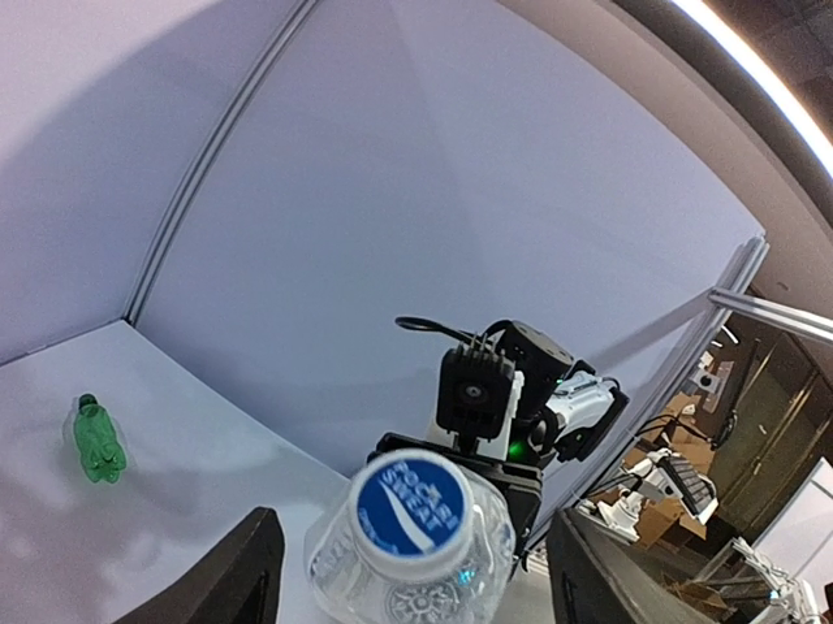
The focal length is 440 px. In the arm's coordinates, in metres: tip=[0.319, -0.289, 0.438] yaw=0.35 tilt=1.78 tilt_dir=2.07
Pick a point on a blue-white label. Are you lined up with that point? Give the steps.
Blue-white label: pixel (409, 512)
Spot straight below the gripper: (414, 534)
Error right in the picture ≈ -0.005 m
Error up in the picture ≈ 0.001 m
Picture right, in the arm's axes = (cos(yaw), sin(yaw)) = (cos(0.35), sin(0.35)) = (0.939, 0.343)
Picture up, in the arm's axes = (-sin(yaw), cos(yaw)) = (-0.343, 0.939)
Move = error right × picture right + error up × picture up = -0.005 × (0.939, 0.343) + 0.001 × (-0.343, 0.939) = (-0.005, -0.001) m
Goal = tip + move = (0.319, -0.289) + (-0.005, -0.001) = (0.314, -0.290) m
Distance to move = √((-0.005)² + (-0.001)²) = 0.005 m
Lined up (within 0.02 m)? 0.005 < 0.02, so yes
